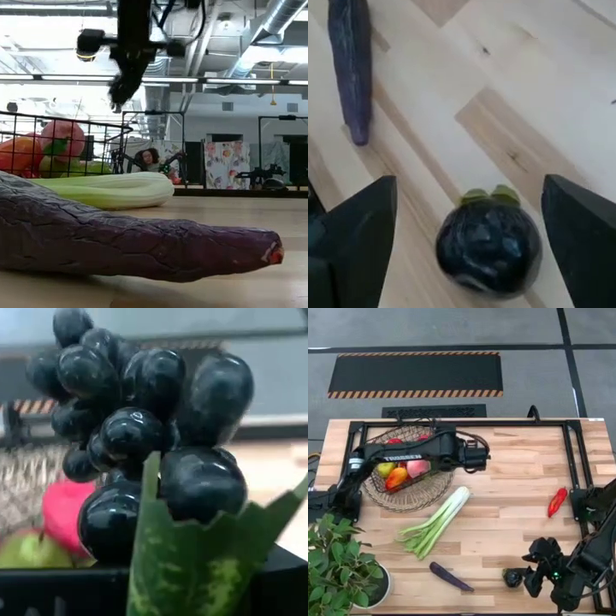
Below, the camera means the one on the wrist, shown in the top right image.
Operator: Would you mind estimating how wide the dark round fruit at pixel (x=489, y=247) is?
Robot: about 6.2 cm
